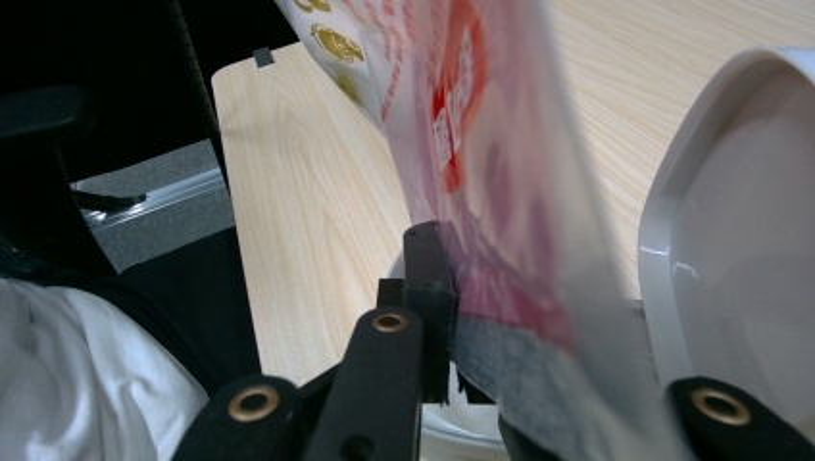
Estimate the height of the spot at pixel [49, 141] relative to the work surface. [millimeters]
48

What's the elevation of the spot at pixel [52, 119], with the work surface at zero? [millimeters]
60

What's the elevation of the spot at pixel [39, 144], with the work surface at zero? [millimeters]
49

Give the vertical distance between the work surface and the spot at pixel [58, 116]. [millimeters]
59

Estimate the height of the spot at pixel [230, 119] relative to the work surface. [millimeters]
0

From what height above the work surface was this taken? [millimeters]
225

